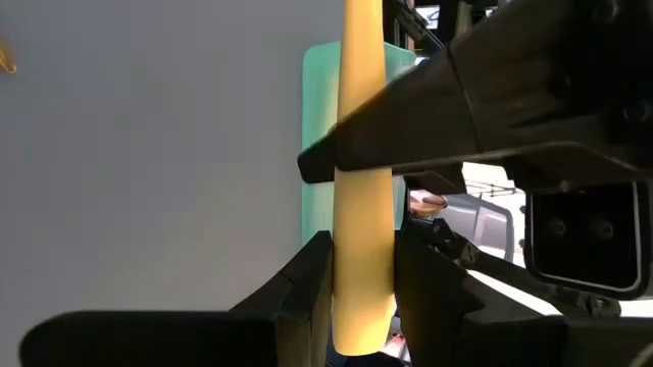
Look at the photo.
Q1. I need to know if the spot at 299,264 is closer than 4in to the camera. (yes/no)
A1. Yes.

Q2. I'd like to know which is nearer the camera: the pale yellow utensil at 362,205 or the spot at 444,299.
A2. The spot at 444,299.

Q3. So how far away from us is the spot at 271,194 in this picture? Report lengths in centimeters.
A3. 31.4cm.

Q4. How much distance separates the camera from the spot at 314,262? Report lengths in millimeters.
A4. 80mm.

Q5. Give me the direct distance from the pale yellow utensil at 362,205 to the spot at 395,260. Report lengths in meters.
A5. 0.019m.

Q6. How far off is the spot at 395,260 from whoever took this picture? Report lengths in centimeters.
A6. 9.6cm.

